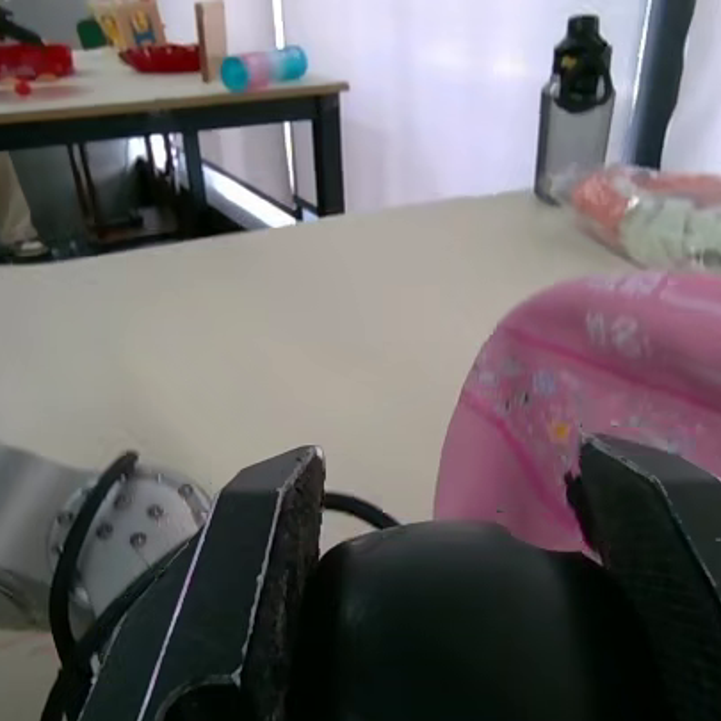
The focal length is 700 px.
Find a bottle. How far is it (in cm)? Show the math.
Pixel: (579, 97)
Edge pixels: (542, 107), (611, 112)
Span in pixels = √((611 - 542)² + (112 - 107)²) = 69 px
Actual span ≈ 8.2 cm
Depth = focal length · actual span / span in pixels = 700 · 8.2 / 69 = 83.2 cm
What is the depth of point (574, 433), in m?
0.285
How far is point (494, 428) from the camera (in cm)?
30.2
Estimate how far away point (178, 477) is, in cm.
27.4
